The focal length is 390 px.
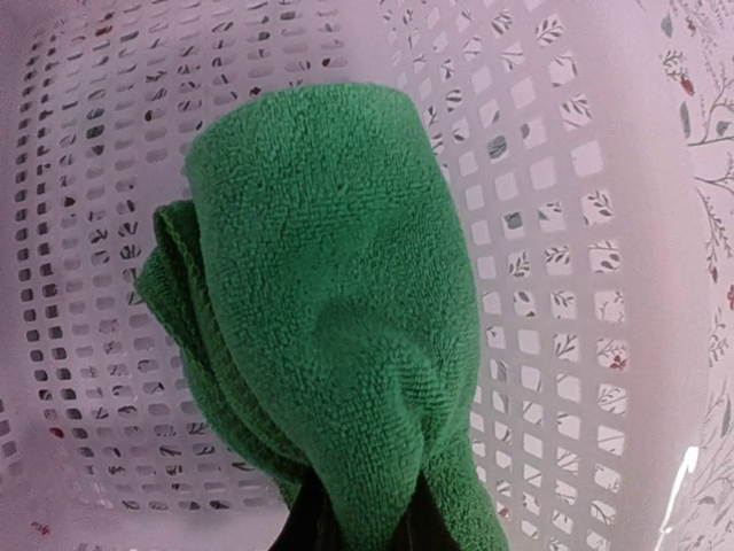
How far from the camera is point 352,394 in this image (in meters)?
0.07

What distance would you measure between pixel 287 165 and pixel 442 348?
0.160 ft

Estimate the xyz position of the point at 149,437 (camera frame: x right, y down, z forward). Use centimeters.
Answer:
(-9.3, 7.2, 14.1)

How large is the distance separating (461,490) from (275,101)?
10.3 cm

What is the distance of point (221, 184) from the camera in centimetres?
7.5

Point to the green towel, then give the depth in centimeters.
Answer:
(332, 309), 7.6 centimeters

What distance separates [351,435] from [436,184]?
57mm

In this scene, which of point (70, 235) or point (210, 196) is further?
point (70, 235)

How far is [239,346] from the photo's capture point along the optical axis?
0.242ft

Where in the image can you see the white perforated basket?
(551, 288)

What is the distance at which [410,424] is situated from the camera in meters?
0.07

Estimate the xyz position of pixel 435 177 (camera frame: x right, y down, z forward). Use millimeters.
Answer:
(17, -22, 88)

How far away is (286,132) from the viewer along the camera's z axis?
0.249 feet

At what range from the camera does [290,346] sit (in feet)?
0.24

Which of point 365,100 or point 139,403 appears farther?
point 139,403

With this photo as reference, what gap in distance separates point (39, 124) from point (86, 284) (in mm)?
86

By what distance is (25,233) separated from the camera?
135 mm

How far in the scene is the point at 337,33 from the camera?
0.15 metres

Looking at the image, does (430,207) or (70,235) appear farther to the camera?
(70,235)
